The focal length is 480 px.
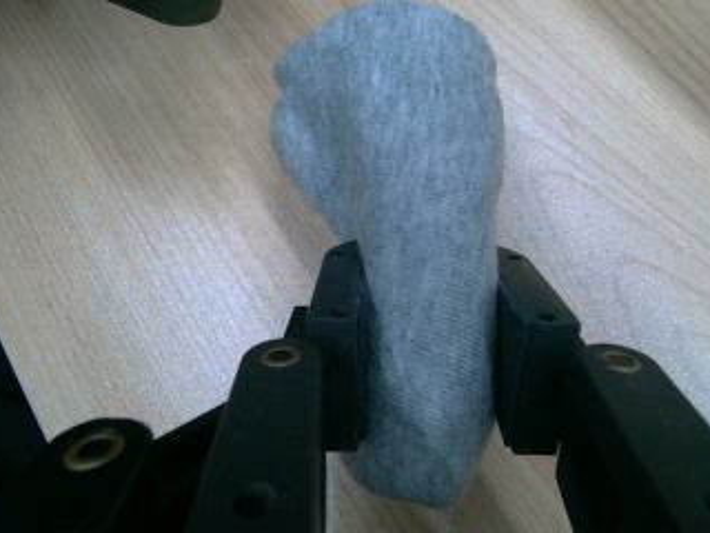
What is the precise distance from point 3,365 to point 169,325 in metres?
0.05

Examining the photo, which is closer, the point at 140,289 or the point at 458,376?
the point at 458,376

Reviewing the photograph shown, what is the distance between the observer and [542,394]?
72 millimetres

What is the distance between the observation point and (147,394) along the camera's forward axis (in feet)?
0.40

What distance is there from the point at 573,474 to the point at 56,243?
0.14m

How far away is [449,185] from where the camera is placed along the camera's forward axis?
7.3 cm

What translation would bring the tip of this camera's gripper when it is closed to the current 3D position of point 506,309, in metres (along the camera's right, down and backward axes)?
(0.009, 0.001, 0.035)

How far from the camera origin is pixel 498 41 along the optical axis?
0.13m

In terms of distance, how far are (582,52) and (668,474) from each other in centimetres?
11.8

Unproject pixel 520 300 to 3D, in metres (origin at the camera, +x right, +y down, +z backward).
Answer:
(0.027, 0.006, -0.076)

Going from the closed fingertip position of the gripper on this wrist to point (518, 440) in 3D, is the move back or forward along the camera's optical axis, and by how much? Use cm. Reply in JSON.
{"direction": "back", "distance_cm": 3.6}

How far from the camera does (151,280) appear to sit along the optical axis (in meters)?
0.13

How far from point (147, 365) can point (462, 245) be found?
88 millimetres

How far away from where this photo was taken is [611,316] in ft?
0.36

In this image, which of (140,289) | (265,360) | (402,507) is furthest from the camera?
(140,289)

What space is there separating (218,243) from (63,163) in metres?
0.05

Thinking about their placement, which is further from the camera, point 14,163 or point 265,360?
point 14,163

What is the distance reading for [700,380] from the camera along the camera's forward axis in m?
0.10

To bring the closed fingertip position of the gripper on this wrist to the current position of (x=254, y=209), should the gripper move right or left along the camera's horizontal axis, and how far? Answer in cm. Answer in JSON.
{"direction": "left", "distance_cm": 4.2}

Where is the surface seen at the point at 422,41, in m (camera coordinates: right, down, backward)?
(0.011, -0.035, -0.074)

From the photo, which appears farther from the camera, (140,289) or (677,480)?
(140,289)

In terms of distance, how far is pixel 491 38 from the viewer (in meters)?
0.13

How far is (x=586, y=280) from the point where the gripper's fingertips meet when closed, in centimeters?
4.0

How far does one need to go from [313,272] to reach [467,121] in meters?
0.06

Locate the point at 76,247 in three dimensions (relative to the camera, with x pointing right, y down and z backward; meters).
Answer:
(-0.075, -0.005, -0.134)

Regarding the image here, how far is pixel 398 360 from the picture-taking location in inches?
3.03

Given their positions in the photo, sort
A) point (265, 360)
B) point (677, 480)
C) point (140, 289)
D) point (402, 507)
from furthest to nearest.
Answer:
point (140, 289) > point (402, 507) > point (265, 360) > point (677, 480)
